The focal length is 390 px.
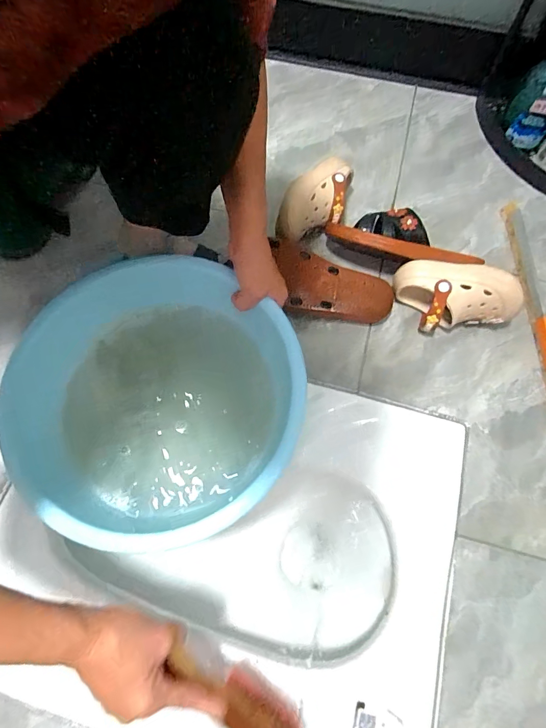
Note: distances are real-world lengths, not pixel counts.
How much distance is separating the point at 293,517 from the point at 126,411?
0.313 meters

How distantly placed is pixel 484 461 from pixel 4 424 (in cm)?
57.7

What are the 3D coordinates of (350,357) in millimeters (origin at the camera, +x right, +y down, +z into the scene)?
(112, -9, 561)

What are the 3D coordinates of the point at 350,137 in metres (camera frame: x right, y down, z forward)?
(0.145, -0.425, 0.723)

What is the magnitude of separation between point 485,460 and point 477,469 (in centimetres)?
1.8

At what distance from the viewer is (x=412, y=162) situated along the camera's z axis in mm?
709

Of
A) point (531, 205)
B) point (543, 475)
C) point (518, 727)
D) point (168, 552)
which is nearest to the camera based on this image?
point (518, 727)

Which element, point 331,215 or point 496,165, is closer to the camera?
point 331,215

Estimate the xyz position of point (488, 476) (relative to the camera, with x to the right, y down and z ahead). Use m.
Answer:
(0.277, 0.145, 0.496)

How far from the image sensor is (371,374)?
1.815 ft

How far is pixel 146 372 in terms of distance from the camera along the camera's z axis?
1.672ft

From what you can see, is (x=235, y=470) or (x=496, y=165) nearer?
(x=235, y=470)

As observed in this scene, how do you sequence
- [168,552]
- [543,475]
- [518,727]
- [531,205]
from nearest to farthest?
[518,727]
[543,475]
[168,552]
[531,205]

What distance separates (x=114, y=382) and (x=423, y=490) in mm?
420

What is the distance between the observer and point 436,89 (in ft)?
2.493

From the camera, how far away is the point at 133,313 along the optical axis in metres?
0.517

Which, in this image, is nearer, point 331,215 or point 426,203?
point 331,215

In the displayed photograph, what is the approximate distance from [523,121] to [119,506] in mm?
863

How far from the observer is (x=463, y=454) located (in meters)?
0.504

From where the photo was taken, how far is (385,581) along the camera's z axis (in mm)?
572

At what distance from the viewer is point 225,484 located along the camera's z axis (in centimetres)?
46.4

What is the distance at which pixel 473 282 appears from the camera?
51.5cm

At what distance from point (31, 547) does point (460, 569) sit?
1.665 ft
